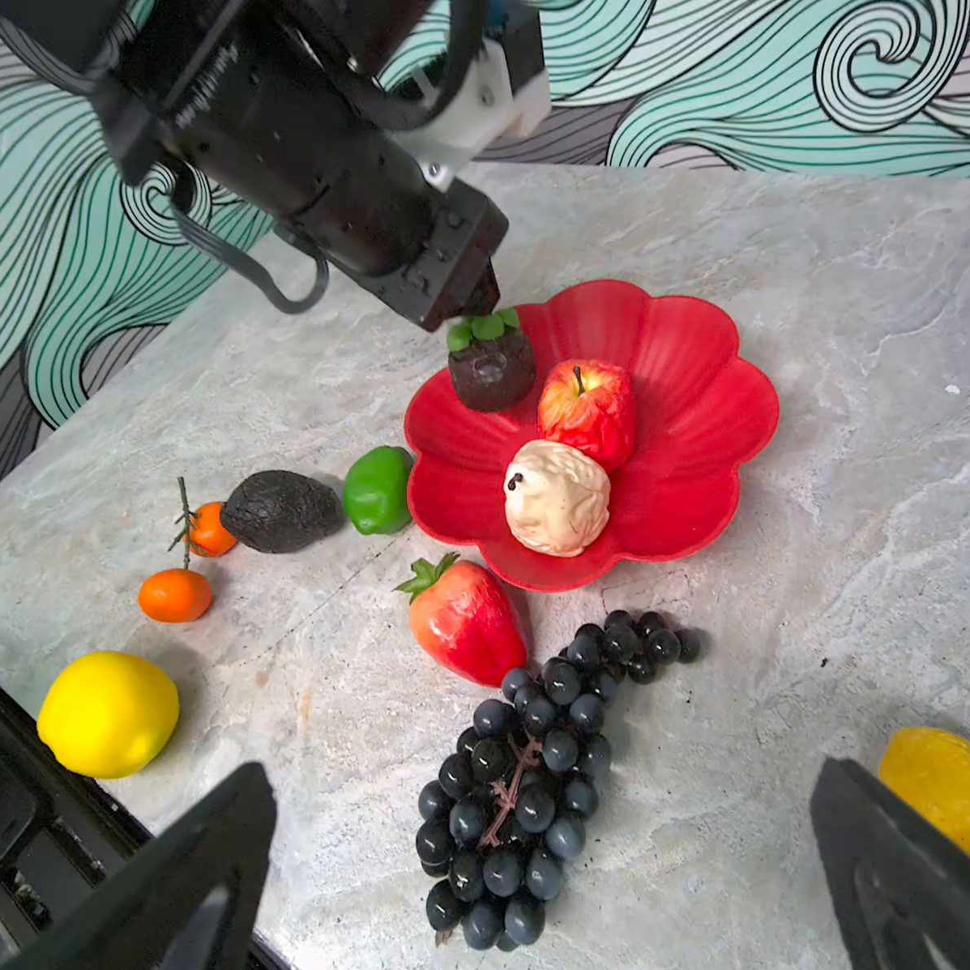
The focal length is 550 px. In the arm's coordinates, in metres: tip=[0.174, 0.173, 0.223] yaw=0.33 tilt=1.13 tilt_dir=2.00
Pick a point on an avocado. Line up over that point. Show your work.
Avocado: at (279, 514)
Spot straight below the gripper: (630, 876)
Error right in the image ≈ -0.223 m
Error up in the image ≈ 0.201 m
Image right, in the arm's axes = (cos(yaw), sin(yaw)) = (cos(0.33), sin(0.33)) = (0.946, 0.324)
Image up, in the arm's axes = (-sin(yaw), cos(yaw)) = (-0.324, 0.946)
Move = error right · image right + error up · image up = -0.223 · (0.946, 0.324) + 0.201 · (-0.324, 0.946) = (-0.276, 0.118) m
Goal = tip + move = (0.174, 0.173) + (-0.276, 0.118) = (-0.102, 0.291) m
Distance to move = √((-0.276)² + 0.118²) = 0.300 m
Lined up to begin with (within 0.02 m)? 0.300 ≥ 0.02, so no
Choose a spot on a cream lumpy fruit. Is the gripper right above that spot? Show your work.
Cream lumpy fruit: at (555, 480)
Spot straight below the gripper: (630, 876)
Error right in the image ≈ -0.018 m
Error up in the image ≈ 0.171 m
Image right, in the arm's axes = (cos(yaw), sin(yaw)) = (cos(0.33), sin(0.33)) = (0.946, 0.324)
Image up, in the arm's axes = (-sin(yaw), cos(yaw)) = (-0.324, 0.946)
Move = error right · image right + error up · image up = -0.018 · (0.946, 0.324) + 0.171 · (-0.324, 0.946) = (-0.072, 0.156) m
Goal = tip + move = (0.174, 0.173) + (-0.072, 0.156) = (0.102, 0.329) m
Distance to move = √((-0.072)² + 0.156²) = 0.172 m
Lined up (within 0.02 m)? 0.172 ≥ 0.02, so no
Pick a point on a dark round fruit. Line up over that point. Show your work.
Dark round fruit: at (442, 906)
Spot straight below the gripper: (630, 876)
Error right in the image ≈ -0.083 m
Error up in the image ≈ -0.011 m
Image right, in the arm's axes = (cos(yaw), sin(yaw)) = (cos(0.33), sin(0.33)) = (0.946, 0.324)
Image up, in the arm's axes = (-sin(yaw), cos(yaw)) = (-0.324, 0.946)
Move = error right · image right + error up · image up = -0.083 · (0.946, 0.324) + (-0.011) · (-0.324, 0.946) = (-0.075, -0.037) m
Goal = tip + move = (0.174, 0.173) + (-0.075, -0.037) = (0.099, 0.136) m
Distance to move = √((-0.075)² + (-0.037)²) = 0.084 m
Lined up to begin with (within 0.02 m)? 0.084 ≥ 0.02, so no
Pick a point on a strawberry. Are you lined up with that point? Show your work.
Strawberry: at (463, 616)
Spot straight below the gripper: (630, 876)
Error right in the image ≈ -0.079 m
Error up in the image ≈ 0.115 m
Image right, in the arm's axes = (cos(yaw), sin(yaw)) = (cos(0.33), sin(0.33)) = (0.946, 0.324)
Image up, in the arm's axes = (-sin(yaw), cos(yaw)) = (-0.324, 0.946)
Move = error right · image right + error up · image up = -0.079 · (0.946, 0.324) + 0.115 · (-0.324, 0.946) = (-0.112, 0.083) m
Goal = tip + move = (0.174, 0.173) + (-0.112, 0.083) = (0.062, 0.256) m
Distance to move = √((-0.112)² + 0.083²) = 0.139 m
Lined up (within 0.02 m)? 0.139 ≥ 0.02, so no
